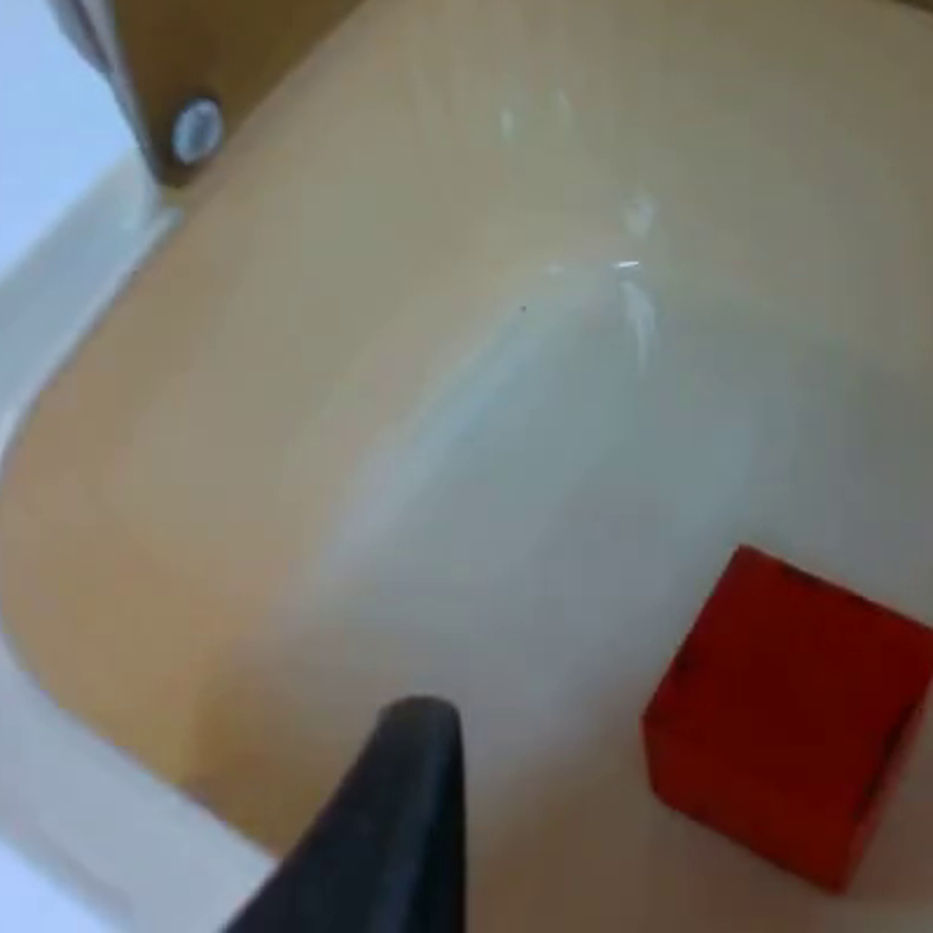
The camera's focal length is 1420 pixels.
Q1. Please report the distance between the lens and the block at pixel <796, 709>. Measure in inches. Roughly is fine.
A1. The camera is 11 inches from the block at pixel <796, 709>.

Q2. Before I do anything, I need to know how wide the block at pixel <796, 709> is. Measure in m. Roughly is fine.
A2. Somewhere near 0.05 meters.

